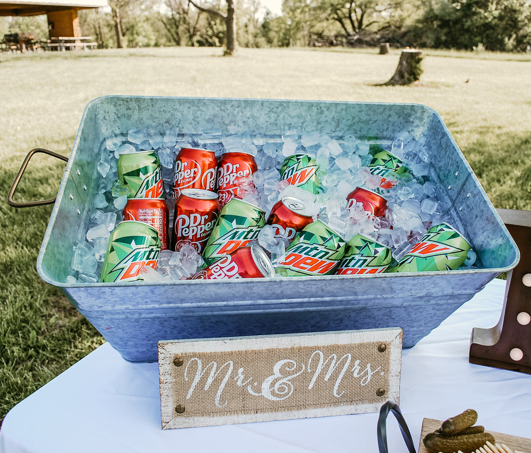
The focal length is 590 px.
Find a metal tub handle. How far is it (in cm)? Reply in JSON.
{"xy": [20, 176], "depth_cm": 85.6}
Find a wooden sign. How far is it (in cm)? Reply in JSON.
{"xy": [277, 376], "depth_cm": 73.3}
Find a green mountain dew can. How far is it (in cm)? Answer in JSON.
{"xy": [435, 251], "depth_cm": 80.8}
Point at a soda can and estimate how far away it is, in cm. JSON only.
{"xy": [238, 265], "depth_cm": 78.5}
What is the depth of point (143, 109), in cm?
103.0
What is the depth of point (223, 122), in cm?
105.0
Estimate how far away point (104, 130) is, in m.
1.024
